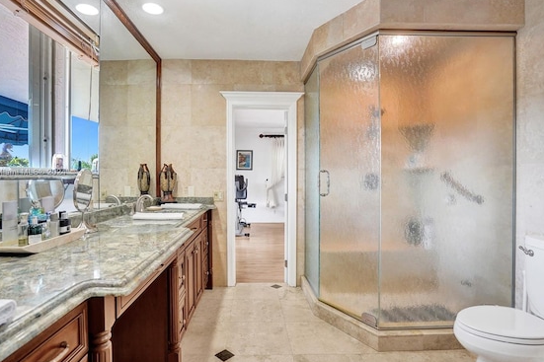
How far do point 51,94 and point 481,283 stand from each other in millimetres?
3098

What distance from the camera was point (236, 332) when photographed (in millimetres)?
2259

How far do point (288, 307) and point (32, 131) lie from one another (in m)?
2.44

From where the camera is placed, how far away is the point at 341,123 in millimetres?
2335

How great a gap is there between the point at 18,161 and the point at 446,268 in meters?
2.74

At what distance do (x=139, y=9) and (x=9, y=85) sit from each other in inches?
51.2

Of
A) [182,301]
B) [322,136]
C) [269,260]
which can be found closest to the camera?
[182,301]

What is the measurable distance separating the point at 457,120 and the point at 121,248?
2360 mm

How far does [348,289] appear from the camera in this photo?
7.69 ft

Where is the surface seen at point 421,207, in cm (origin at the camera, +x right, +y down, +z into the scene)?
(110, 19, 214)

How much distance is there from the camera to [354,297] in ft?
7.52

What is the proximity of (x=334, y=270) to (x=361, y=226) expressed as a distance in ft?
1.68

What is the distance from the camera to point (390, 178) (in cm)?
211

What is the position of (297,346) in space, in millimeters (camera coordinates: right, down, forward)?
(183, 1218, 2110)

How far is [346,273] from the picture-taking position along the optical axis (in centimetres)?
236

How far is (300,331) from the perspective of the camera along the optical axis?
7.59 ft

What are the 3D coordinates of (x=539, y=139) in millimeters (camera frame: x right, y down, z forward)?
(1798, -283, 1990)

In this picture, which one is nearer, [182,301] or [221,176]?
[182,301]

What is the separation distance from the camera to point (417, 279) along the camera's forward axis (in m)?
2.16

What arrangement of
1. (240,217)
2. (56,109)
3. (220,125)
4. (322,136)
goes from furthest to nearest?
(240,217) > (220,125) > (322,136) > (56,109)

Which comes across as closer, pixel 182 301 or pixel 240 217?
pixel 182 301

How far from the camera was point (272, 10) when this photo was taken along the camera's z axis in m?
2.16

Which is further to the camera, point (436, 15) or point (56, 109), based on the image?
point (436, 15)
